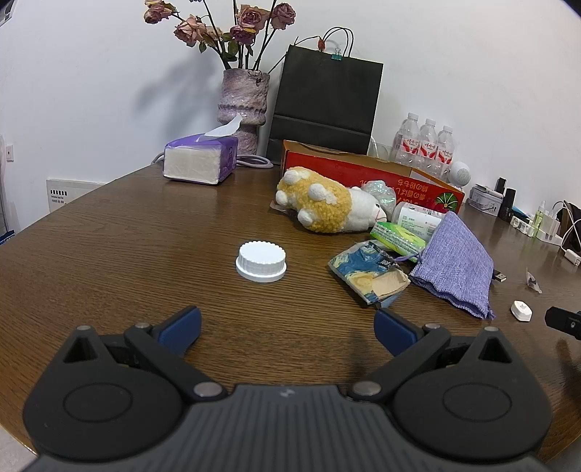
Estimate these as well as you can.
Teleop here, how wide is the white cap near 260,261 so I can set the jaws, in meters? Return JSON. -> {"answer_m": 0.040}
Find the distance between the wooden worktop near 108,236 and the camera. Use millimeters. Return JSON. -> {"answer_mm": 224}
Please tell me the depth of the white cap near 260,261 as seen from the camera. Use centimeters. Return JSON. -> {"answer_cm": 20.4}
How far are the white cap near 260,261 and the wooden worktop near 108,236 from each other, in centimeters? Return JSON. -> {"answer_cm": 15.8}
